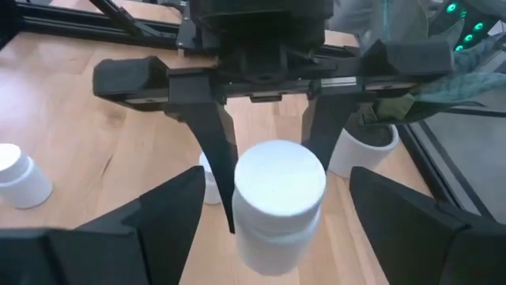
- Give the coordinates of the white bottle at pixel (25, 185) relative to where the fingertips meet when the gripper is closed, in centimeters, camera axes x forward, y left, z up.
= (14.8, 24.1, -2.6)
